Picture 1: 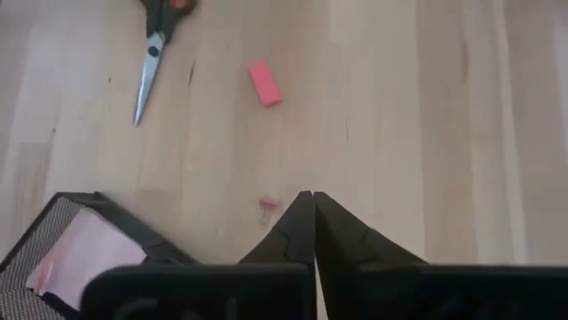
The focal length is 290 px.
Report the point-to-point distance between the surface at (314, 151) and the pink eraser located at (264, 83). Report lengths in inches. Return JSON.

{"estimate_in": 3.4}

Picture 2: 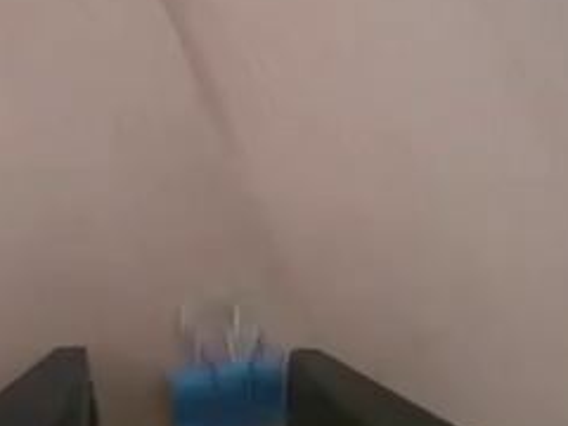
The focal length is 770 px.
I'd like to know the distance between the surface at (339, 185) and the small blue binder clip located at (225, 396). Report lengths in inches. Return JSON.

{"estimate_in": 1.3}

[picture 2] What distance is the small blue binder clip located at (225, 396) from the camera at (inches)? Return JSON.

{"estimate_in": 3.9}

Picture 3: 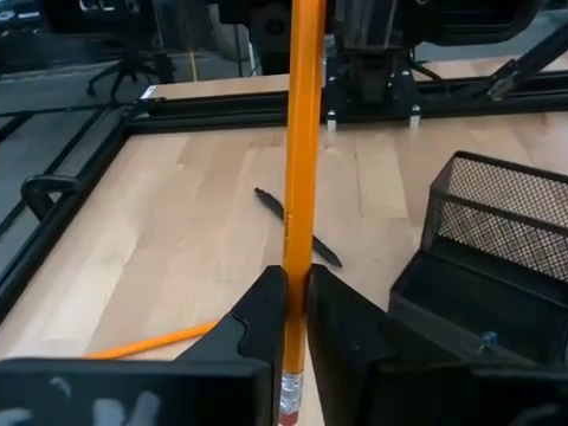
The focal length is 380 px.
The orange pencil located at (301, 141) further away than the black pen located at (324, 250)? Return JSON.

{"estimate": false}

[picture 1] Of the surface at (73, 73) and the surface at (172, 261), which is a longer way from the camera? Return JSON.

{"estimate": "surface at (73, 73)"}

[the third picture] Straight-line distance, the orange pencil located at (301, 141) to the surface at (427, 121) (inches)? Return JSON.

{"estimate_in": 19.0}

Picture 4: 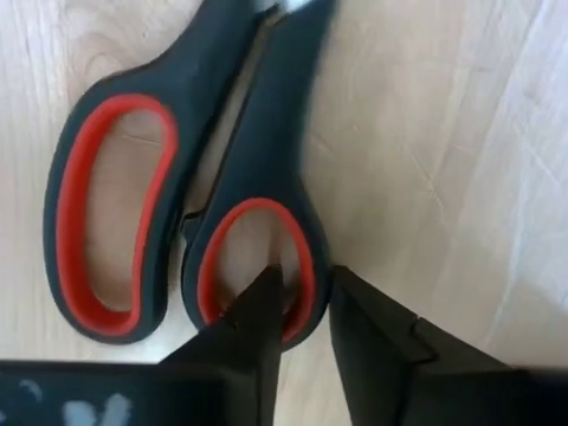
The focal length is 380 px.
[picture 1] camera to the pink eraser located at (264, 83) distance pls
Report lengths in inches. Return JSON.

{"estimate_in": 11.6}

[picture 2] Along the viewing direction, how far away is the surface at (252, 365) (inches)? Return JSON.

{"estimate_in": 4.0}

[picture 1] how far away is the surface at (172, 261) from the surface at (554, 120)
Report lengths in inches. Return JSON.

{"estimate_in": 15.7}

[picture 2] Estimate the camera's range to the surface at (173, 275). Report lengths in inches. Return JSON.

{"estimate_in": 4.0}

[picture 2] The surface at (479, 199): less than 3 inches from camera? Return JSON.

{"estimate": false}

